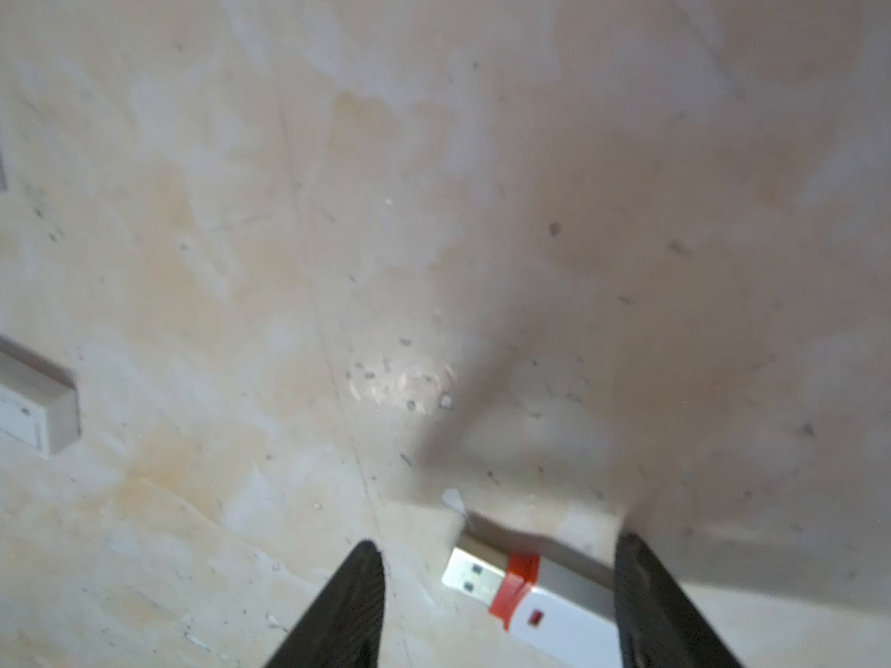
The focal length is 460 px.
In its own frame, the gripper should go toward the drive near (x=555, y=605) by 1.3 cm right and 1.7 cm down.
